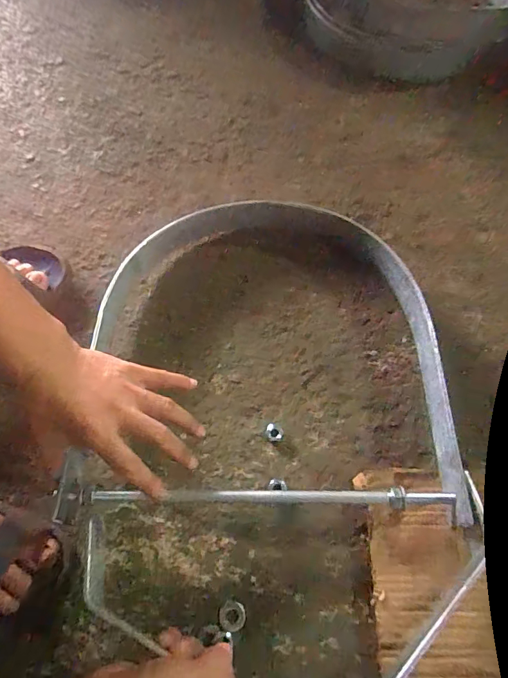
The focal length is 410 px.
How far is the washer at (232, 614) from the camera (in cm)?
41.1
